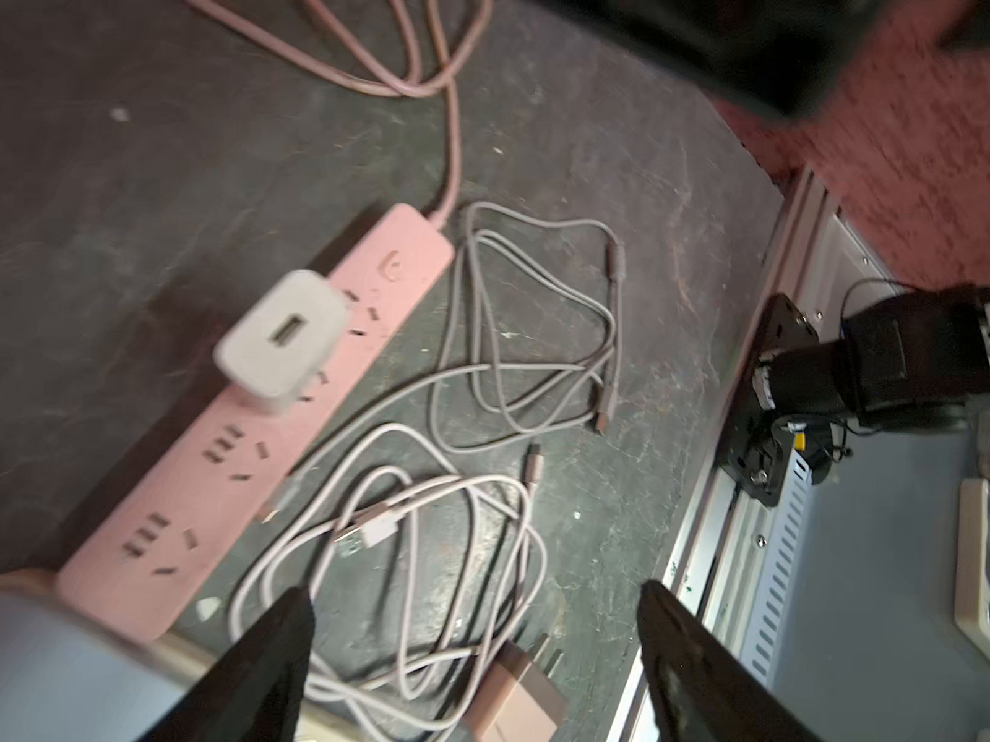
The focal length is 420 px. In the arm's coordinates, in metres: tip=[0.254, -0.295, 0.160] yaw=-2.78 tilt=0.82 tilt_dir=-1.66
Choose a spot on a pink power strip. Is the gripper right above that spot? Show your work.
Pink power strip: at (129, 580)
Spot straight below the gripper: (360, 536)
Offset right in the picture ≈ -0.092 m
Offset up in the picture ≈ -0.010 m
Picture right, in the arm's axes = (cos(yaw), sin(yaw)) = (cos(-2.78), sin(-2.78)) = (-0.935, -0.354)
Picture up, in the arm's axes = (-sin(yaw), cos(yaw)) = (0.354, -0.935)
Move = offset right × picture right + offset up × picture up = -0.092 × (-0.935, -0.354) + (-0.010) × (0.354, -0.935) = (0.082, 0.042) m
Target = tip + move = (0.254, -0.295) + (0.082, 0.042) = (0.336, -0.253) m
Length of the move = √(0.082² + 0.042²) = 0.092 m
Lined up (within 0.02 m)? 0.092 ≥ 0.02, so no
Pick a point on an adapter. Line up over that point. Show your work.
Adapter: at (278, 344)
Spot straight below the gripper: (360, 536)
Offset right in the picture ≈ -0.047 m
Offset up in the picture ≈ 0.071 m
Picture right, in the arm's axes = (cos(yaw), sin(yaw)) = (cos(-2.78), sin(-2.78)) = (-0.935, -0.354)
Picture up, in the arm's axes = (-sin(yaw), cos(yaw)) = (0.354, -0.935)
Move = offset right × picture right + offset up × picture up = -0.047 × (-0.935, -0.354) + 0.071 × (0.354, -0.935) = (0.069, -0.050) m
Target = tip + move = (0.254, -0.295) + (0.069, -0.050) = (0.323, -0.345) m
Length of the move = √(0.069² + (-0.050)²) = 0.085 m
Lined up already (within 0.02 m)? 0.085 ≥ 0.02, so no
